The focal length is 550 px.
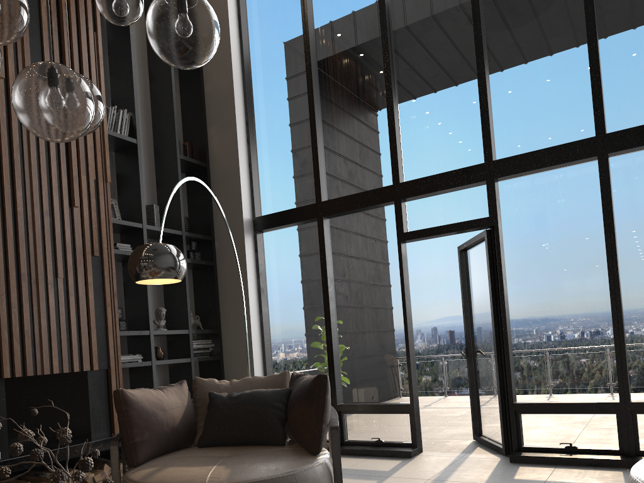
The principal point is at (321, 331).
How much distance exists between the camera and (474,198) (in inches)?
191

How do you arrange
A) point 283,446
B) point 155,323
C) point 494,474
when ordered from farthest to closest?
point 155,323
point 494,474
point 283,446

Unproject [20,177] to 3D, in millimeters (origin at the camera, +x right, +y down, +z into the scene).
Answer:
(-2244, -1142, 4097)

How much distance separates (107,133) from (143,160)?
0.98 metres

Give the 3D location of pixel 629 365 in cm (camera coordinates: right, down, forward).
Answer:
(237, 27, 424)

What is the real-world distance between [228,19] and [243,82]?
0.66 metres

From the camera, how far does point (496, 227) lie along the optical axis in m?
4.65

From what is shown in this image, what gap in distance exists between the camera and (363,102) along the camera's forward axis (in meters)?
5.41

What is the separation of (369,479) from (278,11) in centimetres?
495

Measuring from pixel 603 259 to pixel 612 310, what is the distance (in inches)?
16.9

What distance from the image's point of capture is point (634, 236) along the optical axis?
421 cm

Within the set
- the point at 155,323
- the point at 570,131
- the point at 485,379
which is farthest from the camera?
the point at 155,323

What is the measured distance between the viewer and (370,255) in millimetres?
5398

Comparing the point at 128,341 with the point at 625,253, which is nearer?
the point at 625,253

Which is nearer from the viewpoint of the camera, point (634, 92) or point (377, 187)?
point (634, 92)

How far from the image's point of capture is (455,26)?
492cm

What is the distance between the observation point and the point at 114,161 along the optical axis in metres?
5.45

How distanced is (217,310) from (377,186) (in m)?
2.18

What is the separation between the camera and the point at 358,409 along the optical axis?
538 cm

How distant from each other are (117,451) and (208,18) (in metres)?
2.65

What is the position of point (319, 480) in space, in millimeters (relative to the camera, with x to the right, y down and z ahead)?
(-13, 887, 3261)

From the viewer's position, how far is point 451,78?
4941mm

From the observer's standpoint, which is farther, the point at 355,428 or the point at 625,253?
the point at 355,428
